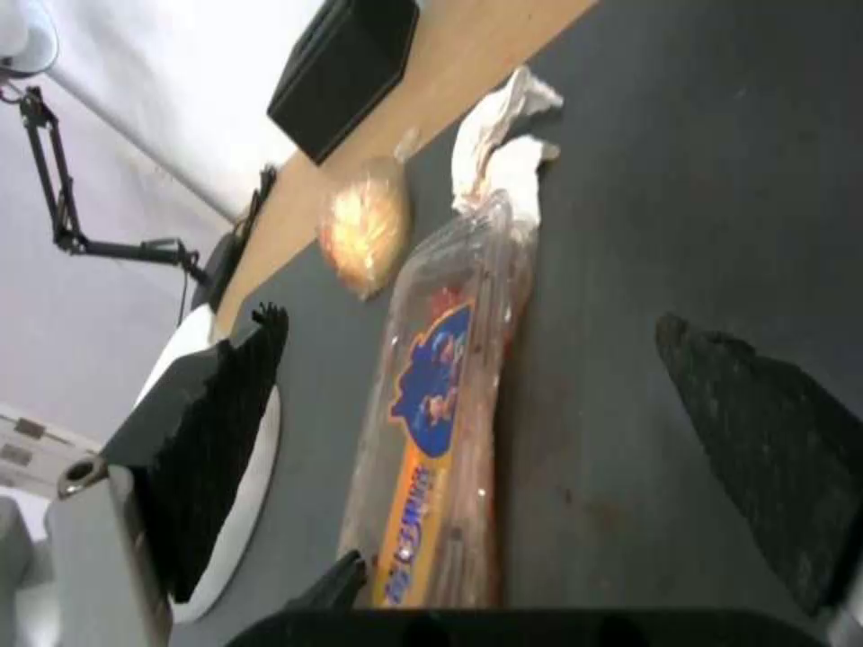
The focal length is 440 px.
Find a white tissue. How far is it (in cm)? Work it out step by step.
Pixel: (526, 95)
Edge pixels: (457, 135), (557, 147)
Size in pixels = sqrt((557 - 457)^2 + (147 - 135)^2) = 101 px
Physical size: about 6.8 cm
Depth = focal length * physical size / size in pixels = 440 * 6.8 / 101 = 29.6 cm
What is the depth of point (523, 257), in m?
0.263
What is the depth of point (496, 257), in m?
0.255
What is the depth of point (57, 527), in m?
0.062
